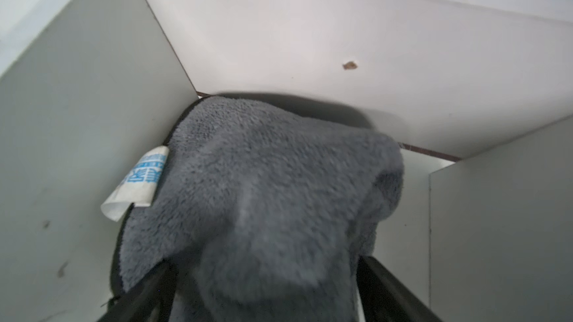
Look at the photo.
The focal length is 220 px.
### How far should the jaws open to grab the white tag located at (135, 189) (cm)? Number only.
1.6

